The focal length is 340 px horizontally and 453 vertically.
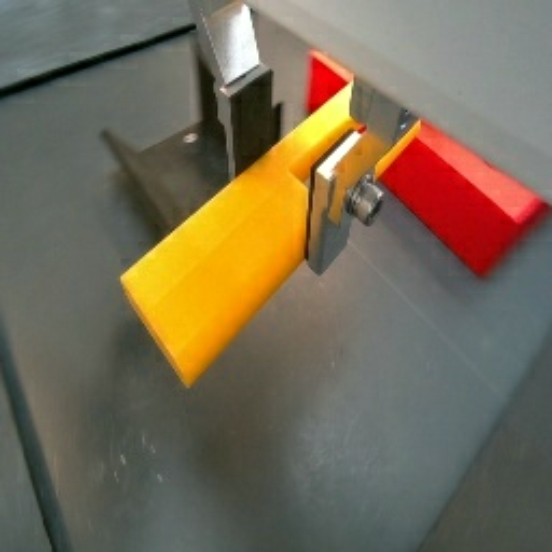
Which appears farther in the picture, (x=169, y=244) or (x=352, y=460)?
(x=352, y=460)

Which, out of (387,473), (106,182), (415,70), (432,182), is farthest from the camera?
(106,182)

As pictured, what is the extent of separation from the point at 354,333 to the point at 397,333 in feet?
0.105

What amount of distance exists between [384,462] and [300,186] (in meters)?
0.134

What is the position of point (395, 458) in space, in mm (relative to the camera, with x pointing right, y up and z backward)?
(76, -83, -202)

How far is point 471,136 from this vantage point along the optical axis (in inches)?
2.43

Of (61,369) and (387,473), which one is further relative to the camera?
(61,369)

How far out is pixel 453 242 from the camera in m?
0.283

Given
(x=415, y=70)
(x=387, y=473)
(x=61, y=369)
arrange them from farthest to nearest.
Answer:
(x=61, y=369)
(x=387, y=473)
(x=415, y=70)

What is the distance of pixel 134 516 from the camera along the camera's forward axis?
0.182 metres

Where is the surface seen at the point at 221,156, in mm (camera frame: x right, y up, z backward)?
(-47, 87, -327)

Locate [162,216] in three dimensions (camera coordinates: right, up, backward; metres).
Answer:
(-0.077, 0.032, -0.242)

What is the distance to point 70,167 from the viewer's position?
0.324 m

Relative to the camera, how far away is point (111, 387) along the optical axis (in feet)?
0.714

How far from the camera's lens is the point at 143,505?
18.5cm

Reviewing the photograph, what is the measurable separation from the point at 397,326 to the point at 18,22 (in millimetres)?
470

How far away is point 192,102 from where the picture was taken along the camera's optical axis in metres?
0.388

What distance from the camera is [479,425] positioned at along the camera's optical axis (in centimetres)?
21.3

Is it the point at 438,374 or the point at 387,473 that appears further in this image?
the point at 438,374

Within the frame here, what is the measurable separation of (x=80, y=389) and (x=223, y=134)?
0.688ft

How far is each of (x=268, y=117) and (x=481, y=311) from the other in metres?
0.206

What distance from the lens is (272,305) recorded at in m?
0.254

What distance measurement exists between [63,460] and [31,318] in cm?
9.0
